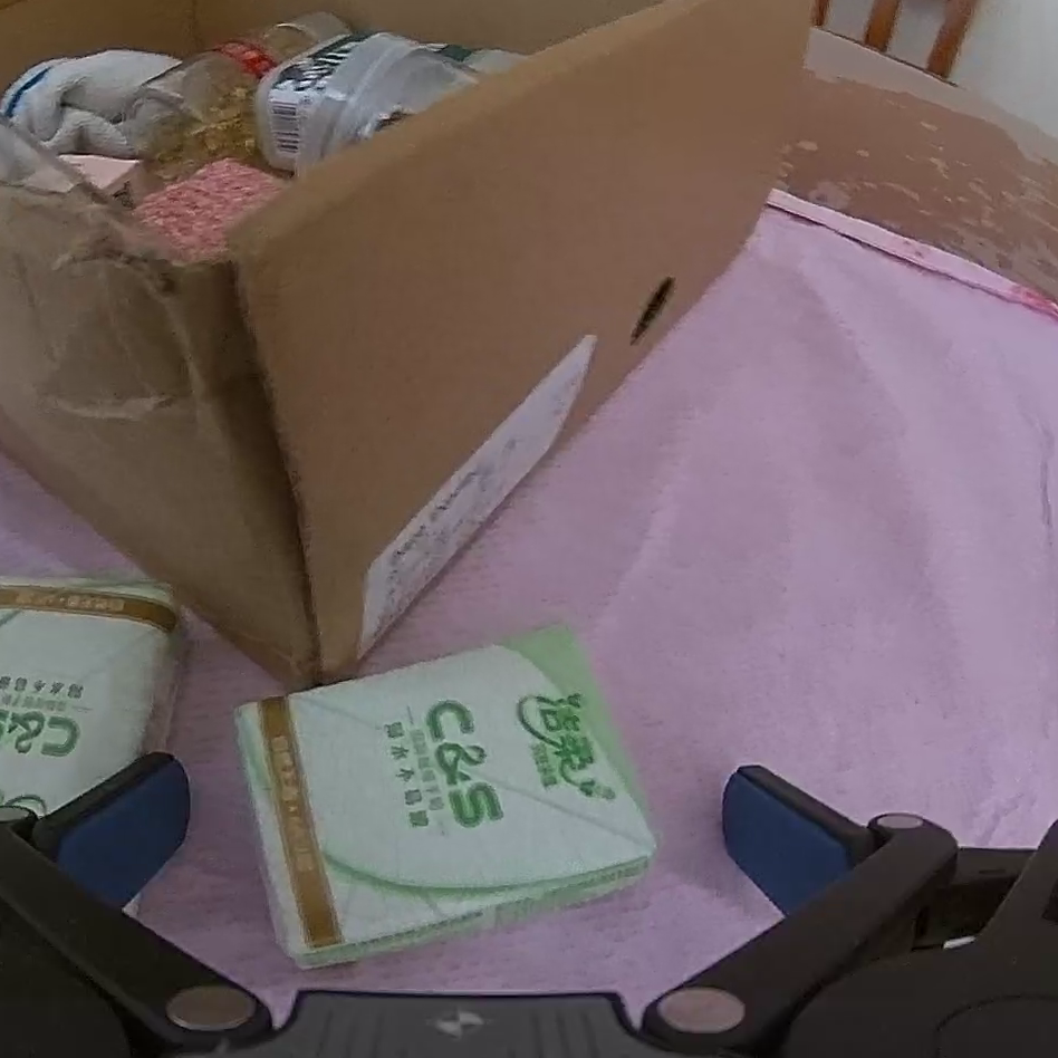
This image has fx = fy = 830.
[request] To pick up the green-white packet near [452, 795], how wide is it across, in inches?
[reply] 2.4 inches.
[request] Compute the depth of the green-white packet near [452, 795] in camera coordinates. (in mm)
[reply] 130 millimeters.
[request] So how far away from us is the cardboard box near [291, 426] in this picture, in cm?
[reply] 9.1 centimeters.
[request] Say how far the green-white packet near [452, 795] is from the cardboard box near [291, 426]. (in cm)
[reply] 6.7 centimeters.
